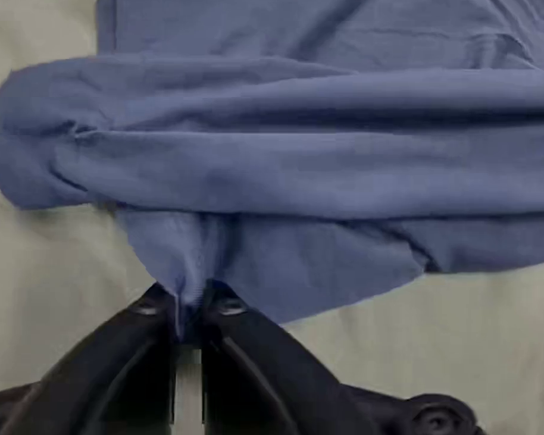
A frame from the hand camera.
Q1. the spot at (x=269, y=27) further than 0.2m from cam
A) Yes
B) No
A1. B

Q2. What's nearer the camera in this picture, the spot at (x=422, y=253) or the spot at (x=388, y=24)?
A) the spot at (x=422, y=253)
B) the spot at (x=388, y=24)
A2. A

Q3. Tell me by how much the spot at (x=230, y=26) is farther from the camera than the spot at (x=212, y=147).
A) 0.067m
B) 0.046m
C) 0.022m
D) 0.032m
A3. C

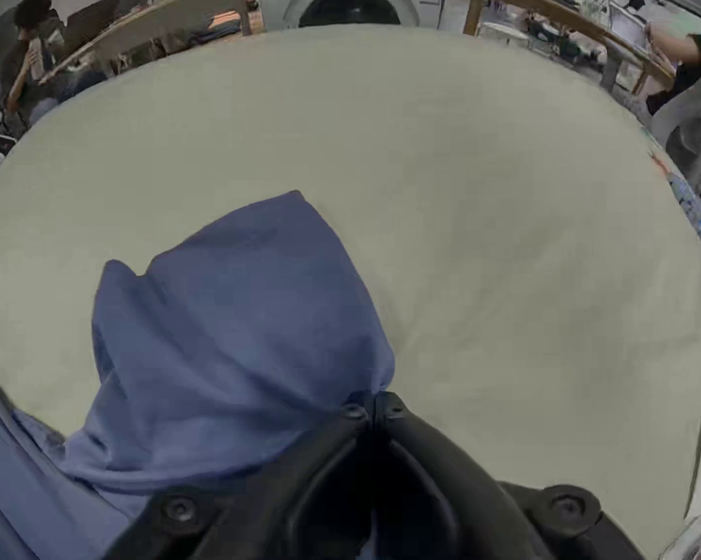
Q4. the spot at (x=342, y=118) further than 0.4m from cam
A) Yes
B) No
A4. B

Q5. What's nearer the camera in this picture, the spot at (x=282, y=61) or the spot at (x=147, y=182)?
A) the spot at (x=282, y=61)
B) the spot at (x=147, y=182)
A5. B

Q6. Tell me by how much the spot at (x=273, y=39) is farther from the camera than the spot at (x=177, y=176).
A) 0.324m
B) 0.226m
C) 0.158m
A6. B

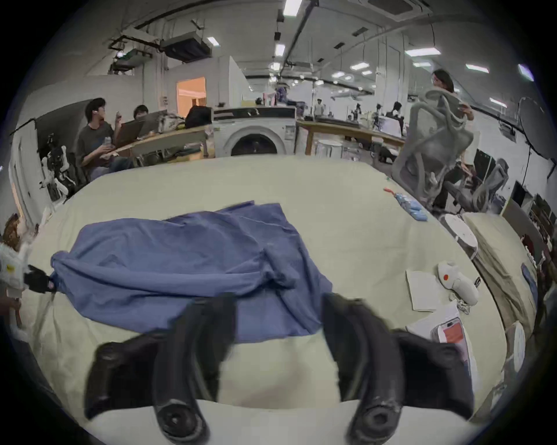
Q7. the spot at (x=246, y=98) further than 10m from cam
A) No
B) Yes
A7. A

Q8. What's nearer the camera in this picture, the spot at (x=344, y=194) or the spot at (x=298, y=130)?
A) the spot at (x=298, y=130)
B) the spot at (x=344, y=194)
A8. B

